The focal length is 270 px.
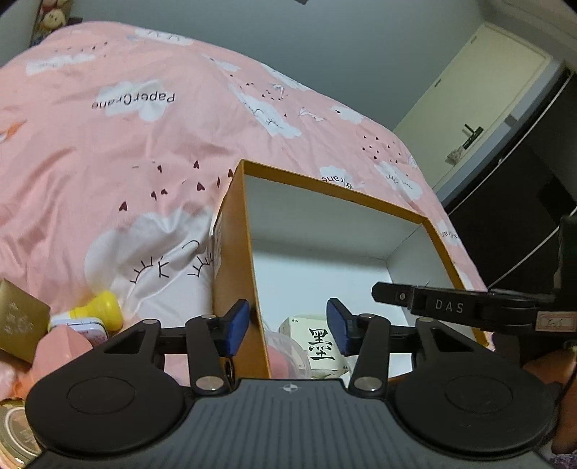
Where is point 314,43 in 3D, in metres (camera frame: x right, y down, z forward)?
(0.187, -1.495, 1.632)

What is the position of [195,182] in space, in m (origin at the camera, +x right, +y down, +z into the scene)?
(-0.119, -0.074, 0.321)

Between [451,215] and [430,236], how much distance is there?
199.1 centimetres

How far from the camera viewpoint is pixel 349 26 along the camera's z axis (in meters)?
1.55

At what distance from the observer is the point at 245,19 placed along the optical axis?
137.8 centimetres

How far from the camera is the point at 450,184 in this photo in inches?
76.28

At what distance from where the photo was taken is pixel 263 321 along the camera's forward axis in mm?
280

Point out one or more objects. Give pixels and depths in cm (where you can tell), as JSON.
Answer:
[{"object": "yellow plastic bottle", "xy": [103, 310], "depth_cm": 19.6}, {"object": "pink cloud-print bedcover", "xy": [144, 144], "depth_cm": 37.9}, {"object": "cream door", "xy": [483, 105], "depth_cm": 161.5}, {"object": "gold box", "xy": [20, 321]}, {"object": "round metal tin", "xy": [16, 433]}]

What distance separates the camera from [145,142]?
0.38 meters

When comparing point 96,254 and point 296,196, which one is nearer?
point 96,254

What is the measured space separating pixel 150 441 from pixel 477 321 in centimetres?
16.2

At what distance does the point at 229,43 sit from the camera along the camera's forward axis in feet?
4.91

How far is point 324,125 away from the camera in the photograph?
891mm

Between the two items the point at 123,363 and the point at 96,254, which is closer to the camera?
the point at 123,363

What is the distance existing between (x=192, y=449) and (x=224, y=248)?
21.6 cm

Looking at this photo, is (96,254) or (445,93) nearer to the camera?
(96,254)

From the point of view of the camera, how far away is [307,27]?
4.982 feet

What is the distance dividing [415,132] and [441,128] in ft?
0.93
